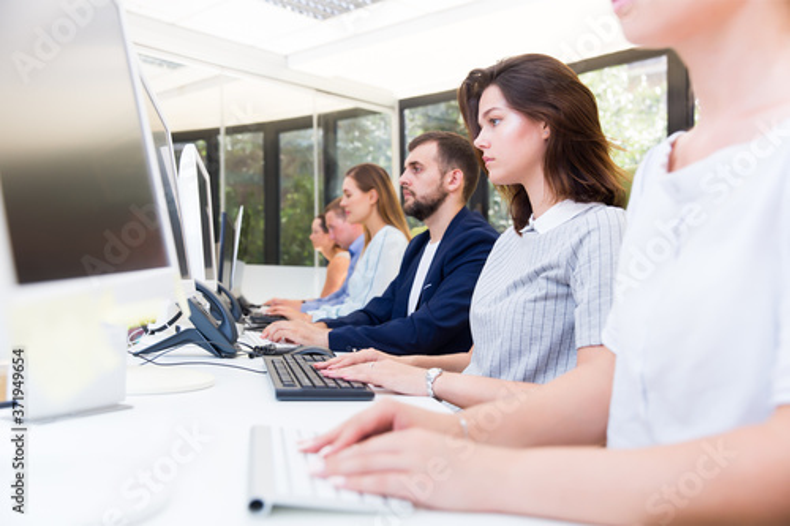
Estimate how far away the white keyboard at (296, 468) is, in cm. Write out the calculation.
Edge pixels: (247, 505), (414, 508)
True span ≈ 13.4 cm
Span in pixels = √((414 - 247)² + (508 - 505)²) = 167 px
Focal length ≈ 650 px
Distance = focal length · true span / span in pixels = 650 · 13.4 / 167 = 52.2 cm
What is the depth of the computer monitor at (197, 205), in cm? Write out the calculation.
Edge pixels: (189, 143), (203, 281)
True span ≈ 35.0 cm
Span in pixels = √((203 - 189)² + (281 - 143)²) = 139 px
Distance = focal length · true span / span in pixels = 650 · 35.0 / 139 = 163.7 cm
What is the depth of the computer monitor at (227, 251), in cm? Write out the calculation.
Edge pixels: (227, 214), (224, 286)
True span ≈ 29.2 cm
Span in pixels = √((227 - 224)² + (286 - 214)²) = 72 px
Distance = focal length · true span / span in pixels = 650 · 29.2 / 72 = 263.6 cm
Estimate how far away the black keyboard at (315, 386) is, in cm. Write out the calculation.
Edge pixels: (271, 385), (370, 387)
True span ≈ 16.0 cm
Span in pixels = √((370 - 271)² + (387 - 385)²) = 99 px
Distance = focal length · true span / span in pixels = 650 · 16.0 / 99 = 105.1 cm
